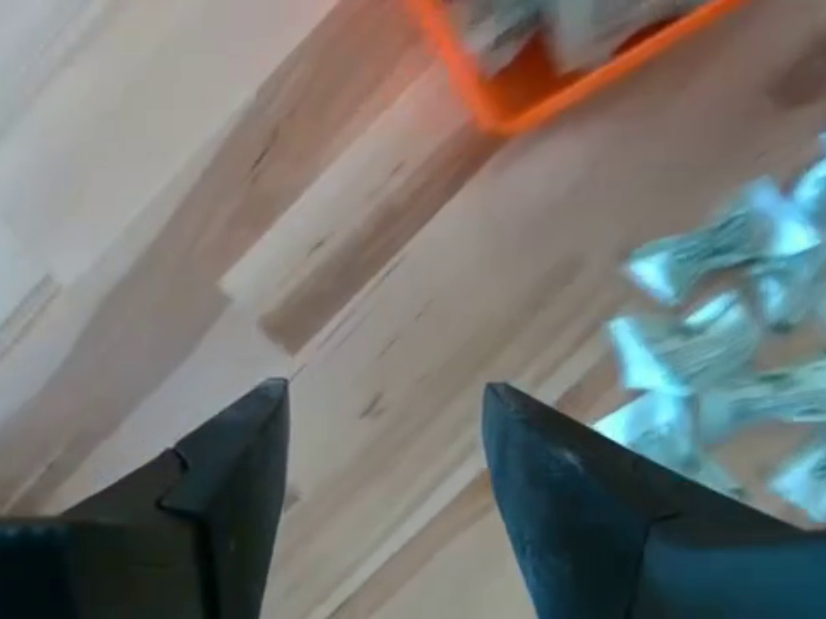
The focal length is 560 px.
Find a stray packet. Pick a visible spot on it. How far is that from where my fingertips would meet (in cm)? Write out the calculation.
Where the fingertips would meet: at (394, 412), depth ≈ 11.0 cm
Stray packet: at (680, 355), depth ≈ 20.8 cm
Forward = object depth - fingertip depth = 20.8 - 11.0 = 9.8 cm
Right of the fingertips ≈ 11.7 cm
Down from the fingertips ≈ -0.4 cm
Distance = √(forward² + right² + down²) = √(9.8² + 11.7² + (-0.4)²) = 15.3 cm
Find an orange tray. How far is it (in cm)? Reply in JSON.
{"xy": [517, 97], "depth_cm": 21.6}
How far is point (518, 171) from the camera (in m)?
0.222
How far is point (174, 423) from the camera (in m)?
0.236
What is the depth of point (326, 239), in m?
0.228
